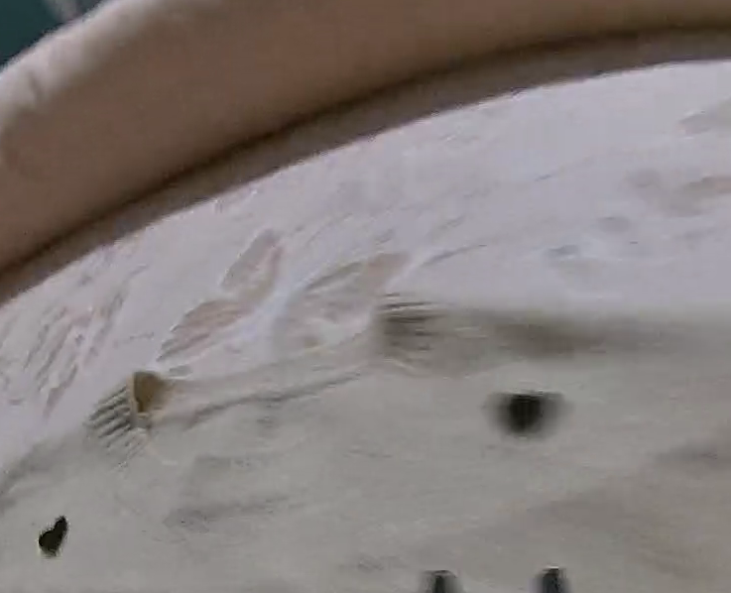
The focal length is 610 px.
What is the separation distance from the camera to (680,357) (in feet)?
0.558

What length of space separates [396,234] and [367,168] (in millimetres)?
90

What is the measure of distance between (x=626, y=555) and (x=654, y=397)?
0.052m

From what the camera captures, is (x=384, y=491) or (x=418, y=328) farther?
(x=418, y=328)

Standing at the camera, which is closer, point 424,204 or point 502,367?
point 502,367

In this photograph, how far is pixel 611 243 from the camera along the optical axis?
0.759 ft

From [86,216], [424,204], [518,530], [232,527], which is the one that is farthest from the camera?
[86,216]

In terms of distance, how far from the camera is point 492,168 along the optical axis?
1.023 feet

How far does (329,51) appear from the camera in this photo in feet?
1.432

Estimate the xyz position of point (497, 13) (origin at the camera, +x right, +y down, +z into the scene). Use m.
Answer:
(0.085, -0.213, 0.408)

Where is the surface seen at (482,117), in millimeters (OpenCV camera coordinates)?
(69, -115, 369)

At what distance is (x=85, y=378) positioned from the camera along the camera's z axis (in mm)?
314

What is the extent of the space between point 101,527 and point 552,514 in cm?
17.7

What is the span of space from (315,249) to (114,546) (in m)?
0.171

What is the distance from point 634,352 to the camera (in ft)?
0.587

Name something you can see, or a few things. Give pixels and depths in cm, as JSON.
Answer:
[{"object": "sweater", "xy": [595, 500], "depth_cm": 14.6}]

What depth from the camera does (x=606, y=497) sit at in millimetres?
146

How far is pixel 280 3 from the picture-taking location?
41.8cm
